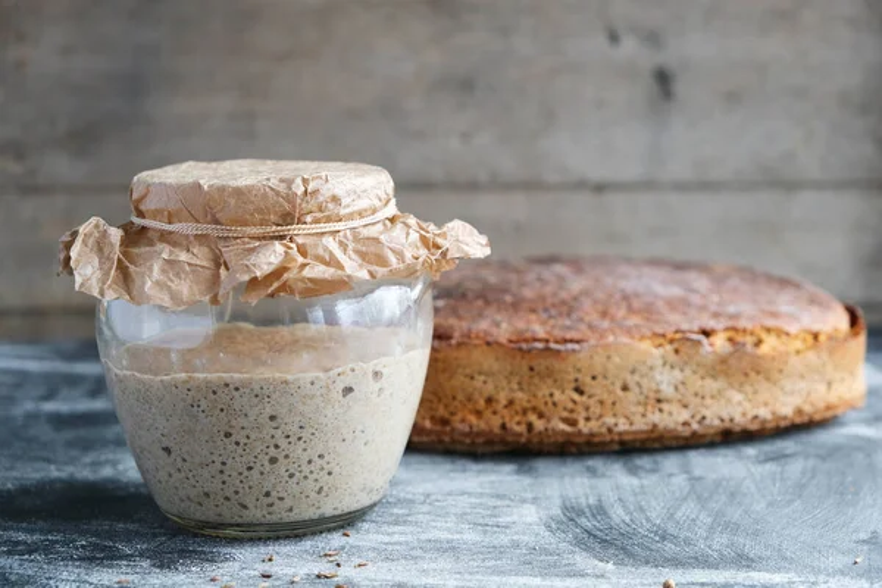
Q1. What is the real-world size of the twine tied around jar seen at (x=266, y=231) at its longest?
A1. 3.6 inches

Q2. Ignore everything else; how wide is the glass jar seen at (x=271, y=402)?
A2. 4.3 inches

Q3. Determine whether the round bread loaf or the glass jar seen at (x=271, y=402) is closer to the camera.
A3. the glass jar

